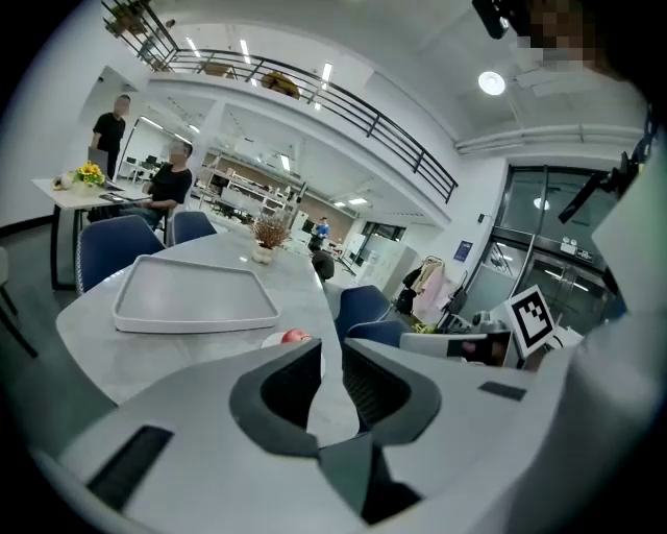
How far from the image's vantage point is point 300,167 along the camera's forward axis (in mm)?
4465

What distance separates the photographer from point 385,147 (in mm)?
2656

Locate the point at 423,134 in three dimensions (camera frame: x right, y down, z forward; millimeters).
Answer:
(2121, -3055, 2729)

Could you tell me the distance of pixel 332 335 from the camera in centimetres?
48.4

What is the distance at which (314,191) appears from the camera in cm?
556.0

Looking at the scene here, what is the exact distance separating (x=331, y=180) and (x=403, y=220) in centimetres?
263.3

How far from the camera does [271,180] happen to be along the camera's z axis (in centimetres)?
550.6

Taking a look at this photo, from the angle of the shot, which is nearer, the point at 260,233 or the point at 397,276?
the point at 260,233

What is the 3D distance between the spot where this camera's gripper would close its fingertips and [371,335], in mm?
625

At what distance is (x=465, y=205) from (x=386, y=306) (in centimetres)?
385.4

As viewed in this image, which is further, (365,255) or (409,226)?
(365,255)

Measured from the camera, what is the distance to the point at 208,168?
2062mm

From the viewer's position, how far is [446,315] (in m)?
2.789

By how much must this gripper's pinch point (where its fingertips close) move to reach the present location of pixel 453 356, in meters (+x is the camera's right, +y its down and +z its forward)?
(0.127, 0.047, 0.025)

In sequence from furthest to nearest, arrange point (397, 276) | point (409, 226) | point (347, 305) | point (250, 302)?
point (409, 226) → point (397, 276) → point (347, 305) → point (250, 302)

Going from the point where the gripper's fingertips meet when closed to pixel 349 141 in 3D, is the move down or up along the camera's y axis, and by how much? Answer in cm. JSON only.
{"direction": "up", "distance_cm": 221.4}

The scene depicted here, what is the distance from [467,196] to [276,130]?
185.03 inches

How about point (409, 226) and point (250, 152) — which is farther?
point (409, 226)

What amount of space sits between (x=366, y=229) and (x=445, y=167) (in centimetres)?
338.8

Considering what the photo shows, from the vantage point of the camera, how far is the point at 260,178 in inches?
211.83

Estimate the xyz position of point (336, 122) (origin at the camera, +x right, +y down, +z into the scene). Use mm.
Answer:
(64, -2408, 2122)

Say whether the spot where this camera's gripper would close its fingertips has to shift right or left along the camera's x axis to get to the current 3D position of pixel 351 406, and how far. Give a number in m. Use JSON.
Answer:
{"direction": "right", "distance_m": 0.032}

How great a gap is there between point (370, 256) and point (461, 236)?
9.346 ft

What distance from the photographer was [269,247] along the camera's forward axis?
0.752 meters

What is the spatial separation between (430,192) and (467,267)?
178.4 cm

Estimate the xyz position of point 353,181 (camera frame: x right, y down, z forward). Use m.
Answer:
(0.608, -2.361, 4.139)

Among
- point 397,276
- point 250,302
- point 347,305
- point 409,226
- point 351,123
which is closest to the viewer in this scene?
point 250,302
